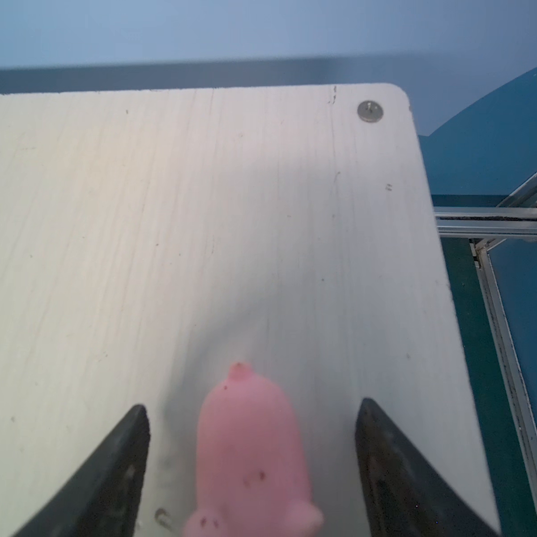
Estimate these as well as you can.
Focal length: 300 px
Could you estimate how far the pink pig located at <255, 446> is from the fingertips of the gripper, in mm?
Something like 19 millimeters.
